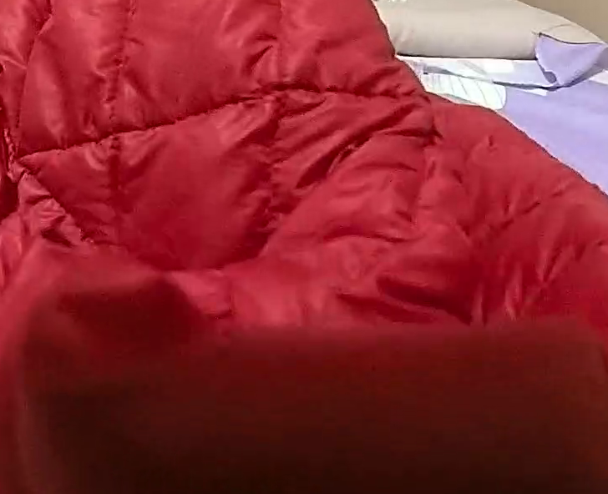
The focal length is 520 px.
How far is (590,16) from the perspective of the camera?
0.973m

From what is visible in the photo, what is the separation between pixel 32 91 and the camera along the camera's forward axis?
17.1cm

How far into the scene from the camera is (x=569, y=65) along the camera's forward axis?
0.495 meters

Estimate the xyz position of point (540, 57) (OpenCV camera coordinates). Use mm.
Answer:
(267, -227, 517)

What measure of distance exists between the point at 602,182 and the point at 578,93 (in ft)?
0.658

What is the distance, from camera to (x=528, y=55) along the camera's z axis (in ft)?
1.755

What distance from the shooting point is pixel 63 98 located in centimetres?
17.1

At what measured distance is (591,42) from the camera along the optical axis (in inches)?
20.53

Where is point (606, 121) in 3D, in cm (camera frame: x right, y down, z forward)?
(26.0, -12.1, 38.4)

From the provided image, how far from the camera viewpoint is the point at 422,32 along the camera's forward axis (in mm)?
523

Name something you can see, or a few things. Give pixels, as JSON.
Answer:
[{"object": "red quilted puffer jacket", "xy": [172, 125]}]

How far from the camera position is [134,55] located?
0.171 metres
